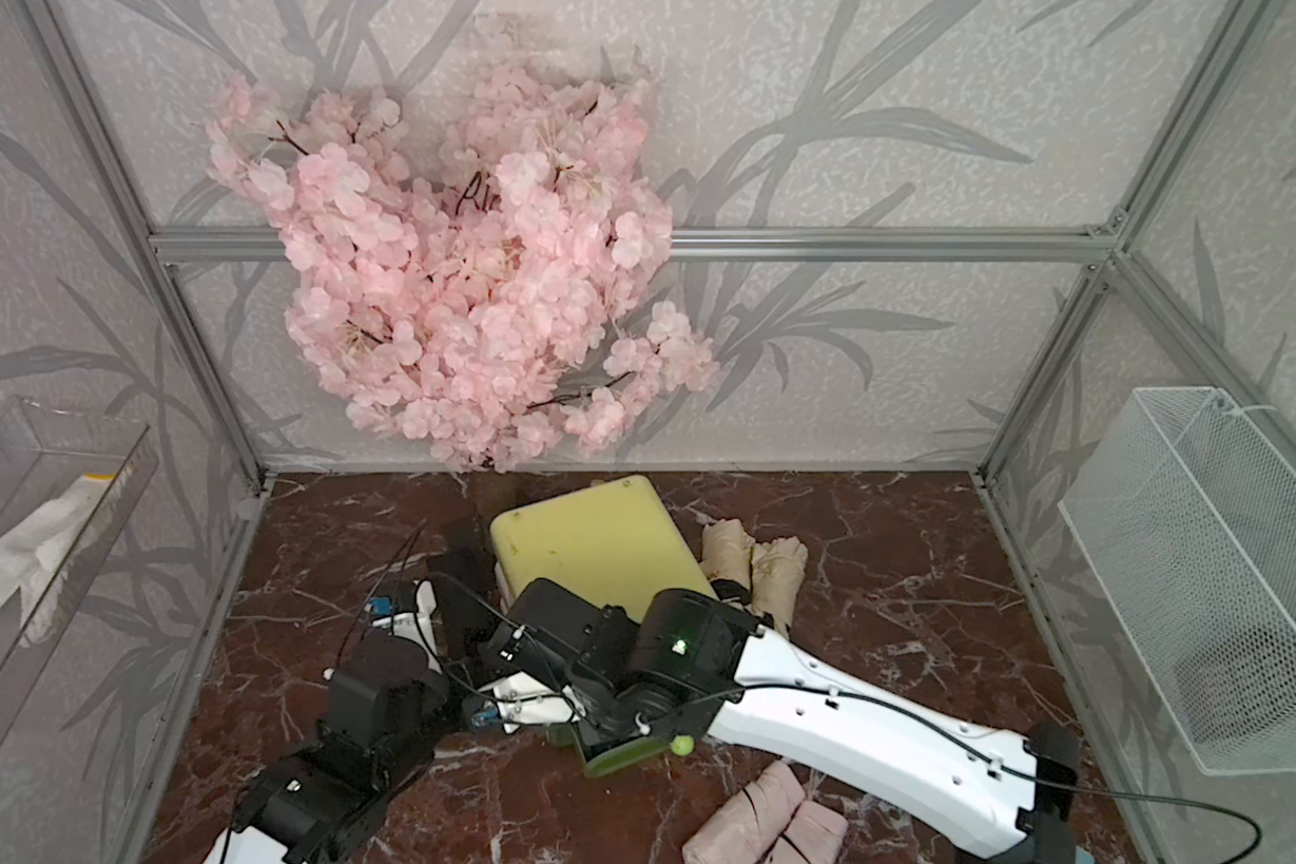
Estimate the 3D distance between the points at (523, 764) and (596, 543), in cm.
28.8
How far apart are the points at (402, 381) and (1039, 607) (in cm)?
93.9
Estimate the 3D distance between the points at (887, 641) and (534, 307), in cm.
67.0
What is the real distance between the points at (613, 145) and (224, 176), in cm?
33.3
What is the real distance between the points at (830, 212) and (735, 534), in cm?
42.9
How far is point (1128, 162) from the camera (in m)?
0.907
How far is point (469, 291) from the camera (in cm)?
74.1
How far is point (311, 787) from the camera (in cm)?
54.5
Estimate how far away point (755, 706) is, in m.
0.450
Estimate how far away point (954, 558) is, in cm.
112.6
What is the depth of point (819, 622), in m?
1.058
